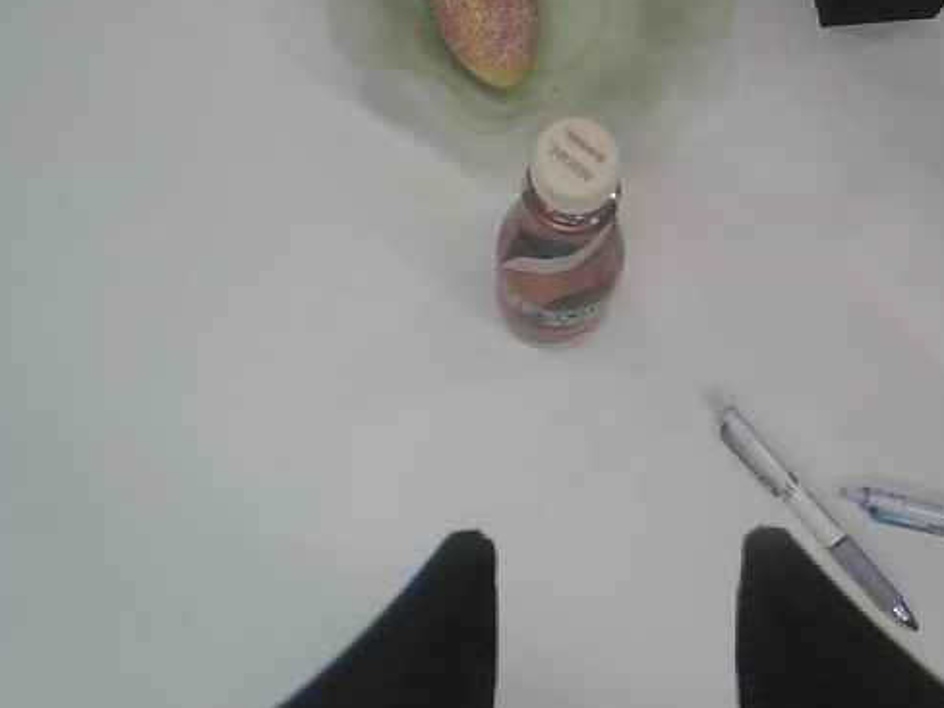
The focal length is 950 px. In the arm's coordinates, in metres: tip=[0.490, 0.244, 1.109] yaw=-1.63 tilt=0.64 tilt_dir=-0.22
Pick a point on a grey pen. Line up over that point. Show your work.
Grey pen: at (768, 467)
Spot straight below the gripper: (525, 600)
Error right in the picture ≈ 0.118 m
Error up in the picture ≈ 0.064 m
Picture right, in the arm's axes = (cos(yaw), sin(yaw)) = (cos(-1.63), sin(-1.63)) = (-0.059, -0.998)
Picture up, in the arm's axes = (-sin(yaw), cos(yaw)) = (0.998, -0.059)
Move = error right × picture right + error up × picture up = 0.118 × (-0.059, -0.998) + 0.064 × (0.998, -0.059) = (0.057, -0.122) m
New position = tip + move = (0.490, 0.244) + (0.057, -0.122) = (0.547, 0.122) m
Distance to move = √(0.057² + (-0.122)²) = 0.135 m
Lined up already (within 0.02 m)? 0.135 ≥ 0.02, so no
